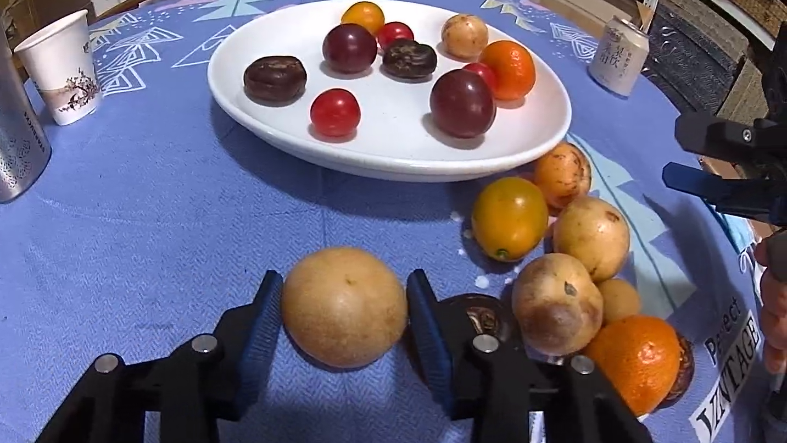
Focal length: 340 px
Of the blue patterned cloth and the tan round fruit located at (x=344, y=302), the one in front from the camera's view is the tan round fruit.
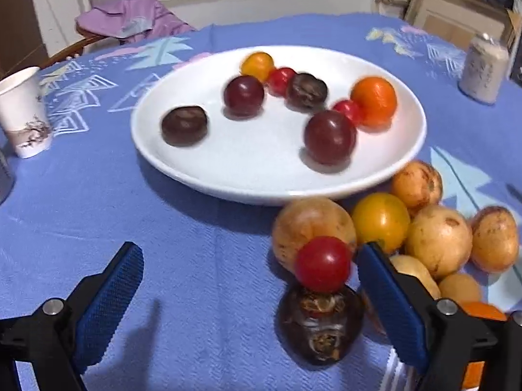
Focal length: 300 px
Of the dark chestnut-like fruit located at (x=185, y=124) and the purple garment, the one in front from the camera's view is the dark chestnut-like fruit.
